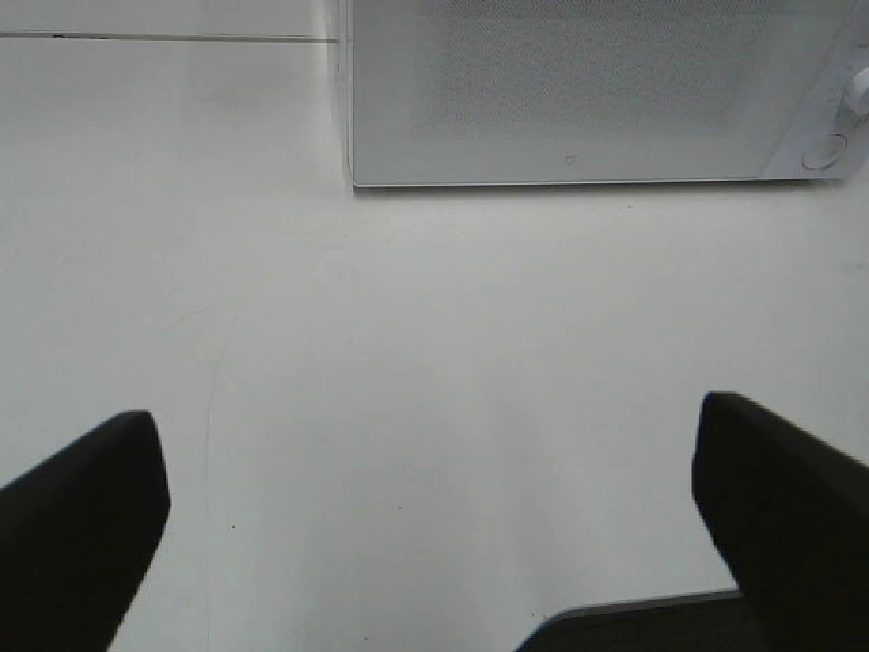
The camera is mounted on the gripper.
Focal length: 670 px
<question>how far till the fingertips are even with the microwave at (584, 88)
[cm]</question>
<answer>Something like 40.5 centimetres.</answer>
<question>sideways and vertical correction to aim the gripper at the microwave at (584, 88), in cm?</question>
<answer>Move 11.6 centimetres to the right and 4.0 centimetres up to align with the microwave at (584, 88).</answer>
